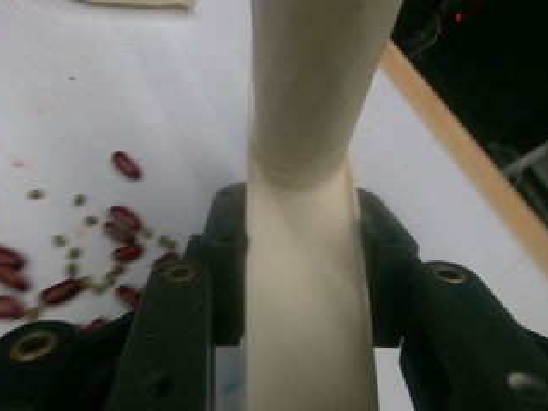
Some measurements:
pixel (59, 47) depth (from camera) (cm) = 21.0
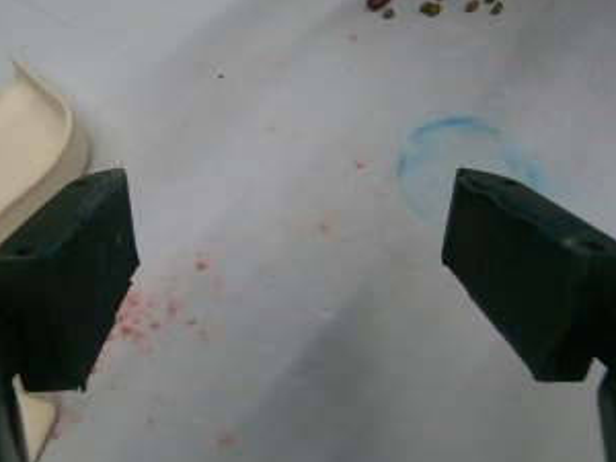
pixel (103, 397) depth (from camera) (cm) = 14.0
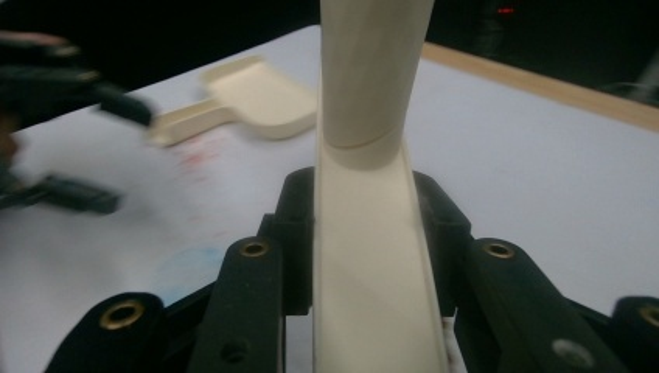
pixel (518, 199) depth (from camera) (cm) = 26.3
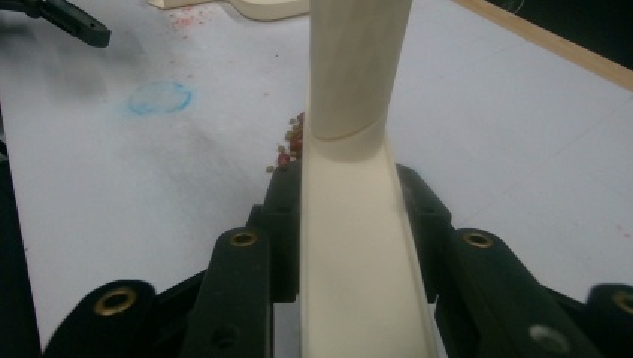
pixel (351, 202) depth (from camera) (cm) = 8.9
